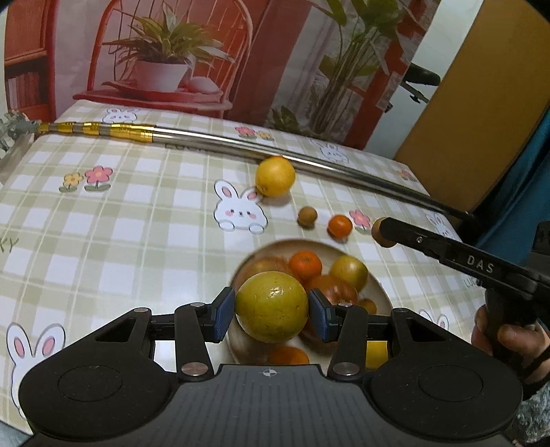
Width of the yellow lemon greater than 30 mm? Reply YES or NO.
YES

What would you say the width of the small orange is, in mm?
34 mm

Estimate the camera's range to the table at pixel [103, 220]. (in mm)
252 mm

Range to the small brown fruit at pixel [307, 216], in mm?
349 mm

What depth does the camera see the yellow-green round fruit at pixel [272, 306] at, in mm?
131 mm

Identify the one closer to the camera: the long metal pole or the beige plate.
The beige plate

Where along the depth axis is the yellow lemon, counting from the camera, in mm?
343 mm

